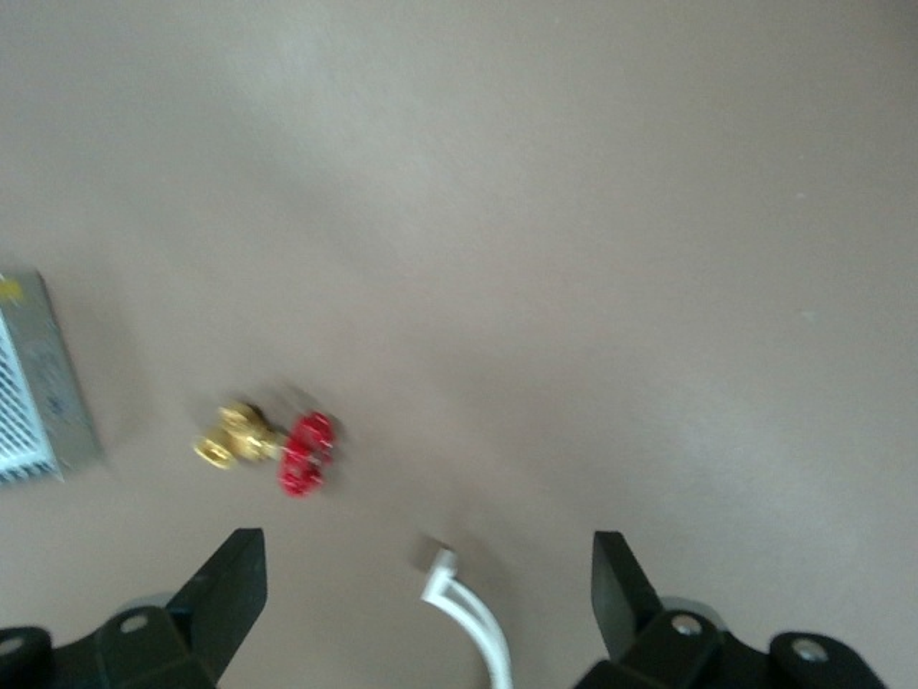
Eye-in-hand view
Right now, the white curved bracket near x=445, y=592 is 21.2 centimeters from the gripper tips.
